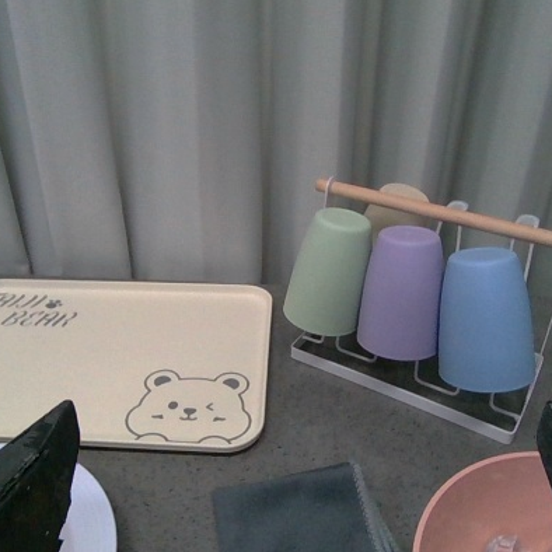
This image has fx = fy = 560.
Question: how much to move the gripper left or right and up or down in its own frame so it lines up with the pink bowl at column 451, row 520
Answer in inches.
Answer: You'd move 4.5 in right and 8.9 in down.

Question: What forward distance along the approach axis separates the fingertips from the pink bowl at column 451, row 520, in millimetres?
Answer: 150 mm more.

